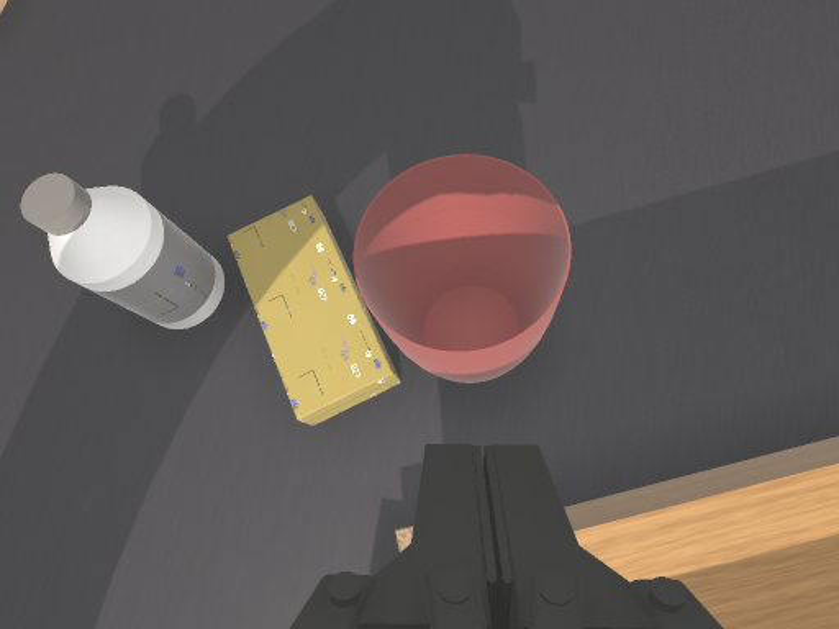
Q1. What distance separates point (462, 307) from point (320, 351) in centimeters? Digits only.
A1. 10

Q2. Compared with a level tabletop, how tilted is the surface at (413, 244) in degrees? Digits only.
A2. 85

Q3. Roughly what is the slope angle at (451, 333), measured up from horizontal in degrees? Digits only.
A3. 0

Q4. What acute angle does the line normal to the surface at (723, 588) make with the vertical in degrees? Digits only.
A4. 0

